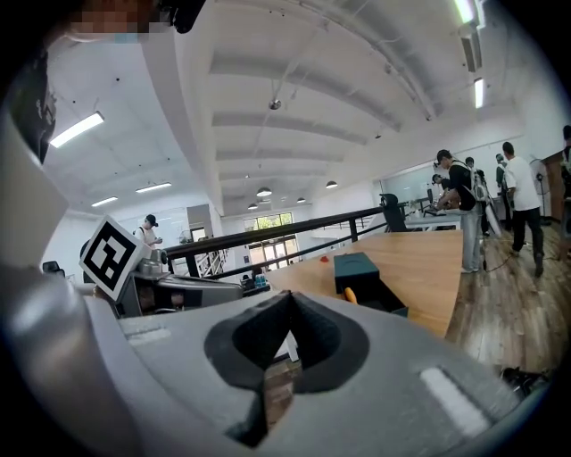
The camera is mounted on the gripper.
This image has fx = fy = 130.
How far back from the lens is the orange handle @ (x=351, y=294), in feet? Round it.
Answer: 1 foot
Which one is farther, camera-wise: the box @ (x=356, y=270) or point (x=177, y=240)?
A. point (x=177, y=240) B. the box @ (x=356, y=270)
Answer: A
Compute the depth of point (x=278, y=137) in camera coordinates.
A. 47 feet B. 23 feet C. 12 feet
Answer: C
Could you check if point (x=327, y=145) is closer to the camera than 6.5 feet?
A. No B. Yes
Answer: A
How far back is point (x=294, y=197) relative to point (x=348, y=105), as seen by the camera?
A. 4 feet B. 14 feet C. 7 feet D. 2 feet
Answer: B
